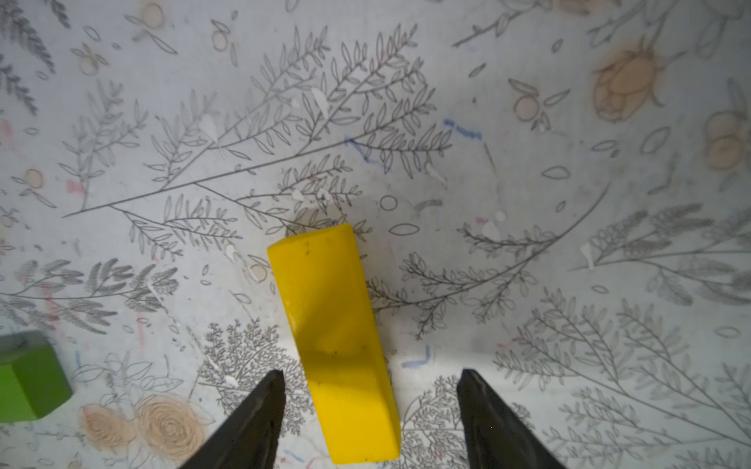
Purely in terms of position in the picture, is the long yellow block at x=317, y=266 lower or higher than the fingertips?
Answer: Higher.
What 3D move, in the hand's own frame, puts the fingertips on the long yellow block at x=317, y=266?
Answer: Left 2.0 cm, then up 3.7 cm, then forward 1.5 cm.
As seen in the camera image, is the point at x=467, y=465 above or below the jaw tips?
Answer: Below.
